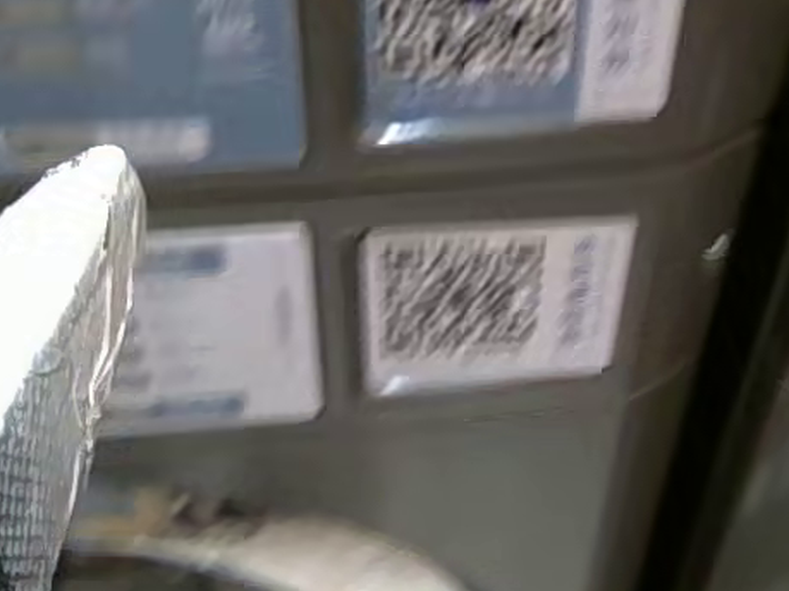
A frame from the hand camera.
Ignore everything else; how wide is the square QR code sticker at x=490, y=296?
10.2 centimeters
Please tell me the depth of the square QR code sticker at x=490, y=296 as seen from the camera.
43.2 centimeters
